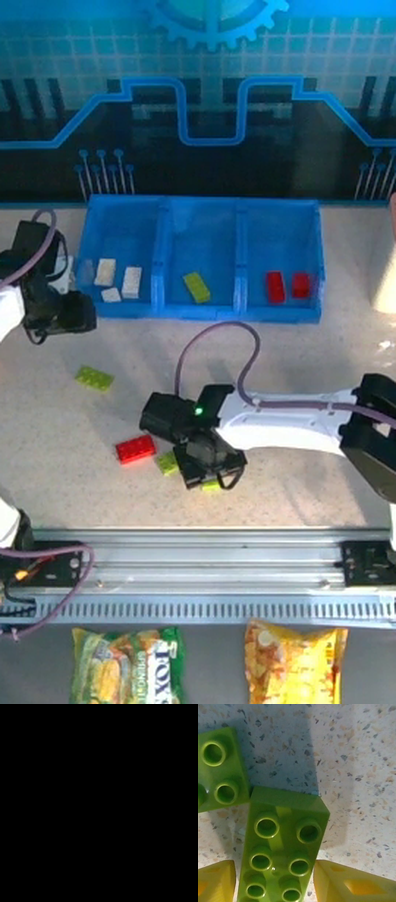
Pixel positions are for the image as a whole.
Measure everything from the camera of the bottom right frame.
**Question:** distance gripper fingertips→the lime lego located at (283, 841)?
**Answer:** roughly 0.9 in

